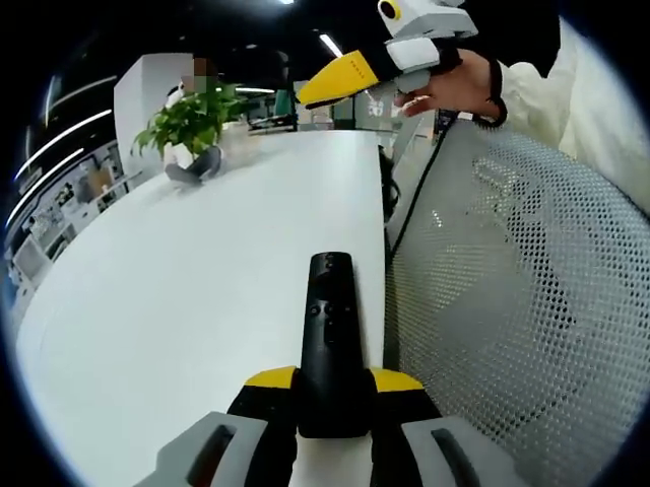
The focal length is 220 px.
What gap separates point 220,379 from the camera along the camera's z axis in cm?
11.5

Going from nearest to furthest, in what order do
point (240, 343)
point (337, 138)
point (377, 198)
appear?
1. point (240, 343)
2. point (377, 198)
3. point (337, 138)

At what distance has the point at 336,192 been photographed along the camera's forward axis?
34.8 cm

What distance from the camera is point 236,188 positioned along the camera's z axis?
0.39 meters

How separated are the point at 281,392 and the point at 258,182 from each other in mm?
423

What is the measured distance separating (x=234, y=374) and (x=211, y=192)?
1.330 ft

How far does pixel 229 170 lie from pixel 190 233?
0.35 meters

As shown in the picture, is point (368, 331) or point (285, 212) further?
point (285, 212)

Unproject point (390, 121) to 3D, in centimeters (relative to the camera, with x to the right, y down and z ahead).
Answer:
(148.3, -383.6, 483.1)

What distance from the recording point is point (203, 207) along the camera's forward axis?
332mm

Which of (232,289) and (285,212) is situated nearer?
(232,289)

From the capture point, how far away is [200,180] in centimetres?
43.9

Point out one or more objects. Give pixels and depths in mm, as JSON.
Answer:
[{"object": "white table", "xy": [183, 294], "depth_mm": 173}, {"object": "slim black remote control", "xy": [330, 340], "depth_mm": 113}, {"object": "potted green plant", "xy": [193, 126], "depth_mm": 401}]

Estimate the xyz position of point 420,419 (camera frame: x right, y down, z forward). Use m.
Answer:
(0.030, 0.056, 0.057)

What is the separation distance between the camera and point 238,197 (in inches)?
13.85

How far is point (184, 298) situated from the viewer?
0.17 meters

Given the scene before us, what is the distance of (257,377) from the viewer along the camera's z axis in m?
0.09

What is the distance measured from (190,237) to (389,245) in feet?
0.89
